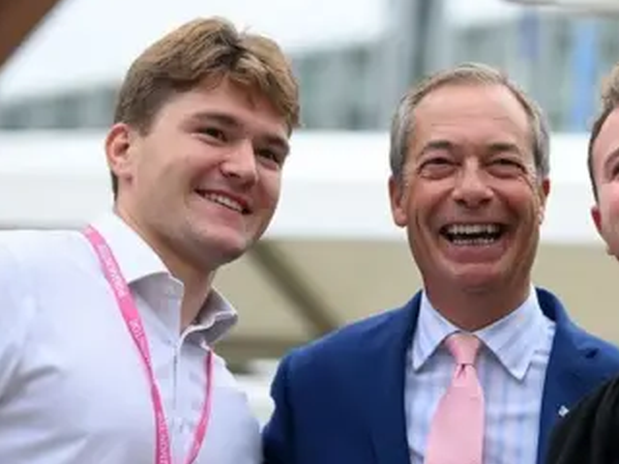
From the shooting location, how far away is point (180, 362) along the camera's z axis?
2736mm

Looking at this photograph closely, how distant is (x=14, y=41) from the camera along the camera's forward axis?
12.9 metres

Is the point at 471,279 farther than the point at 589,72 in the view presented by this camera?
No

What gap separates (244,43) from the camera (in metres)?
2.83

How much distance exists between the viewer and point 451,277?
2779 millimetres

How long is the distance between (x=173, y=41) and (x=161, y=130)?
6.8 inches

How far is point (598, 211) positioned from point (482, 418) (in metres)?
0.57

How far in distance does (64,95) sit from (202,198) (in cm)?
7465

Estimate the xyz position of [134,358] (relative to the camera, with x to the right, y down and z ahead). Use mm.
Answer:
(-297, 216, 2598)

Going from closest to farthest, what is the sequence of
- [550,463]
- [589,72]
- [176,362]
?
[550,463]
[176,362]
[589,72]

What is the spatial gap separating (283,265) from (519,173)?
3733mm

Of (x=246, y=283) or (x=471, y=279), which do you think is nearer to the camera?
(x=471, y=279)

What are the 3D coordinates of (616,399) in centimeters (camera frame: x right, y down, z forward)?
(43, 23, 208)

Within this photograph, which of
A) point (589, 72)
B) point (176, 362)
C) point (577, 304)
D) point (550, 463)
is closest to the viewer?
point (550, 463)

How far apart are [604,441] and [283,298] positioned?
193 inches

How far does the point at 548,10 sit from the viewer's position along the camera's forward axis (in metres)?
1.55

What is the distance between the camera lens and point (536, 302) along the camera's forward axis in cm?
293

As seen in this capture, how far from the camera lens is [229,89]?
279 centimetres

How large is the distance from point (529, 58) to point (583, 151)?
2660cm

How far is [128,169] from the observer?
2839 millimetres

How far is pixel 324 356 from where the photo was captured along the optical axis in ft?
9.66

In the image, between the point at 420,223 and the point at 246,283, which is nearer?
the point at 420,223

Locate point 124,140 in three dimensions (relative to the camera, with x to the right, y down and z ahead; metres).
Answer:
(-0.35, -0.17, 2.86)
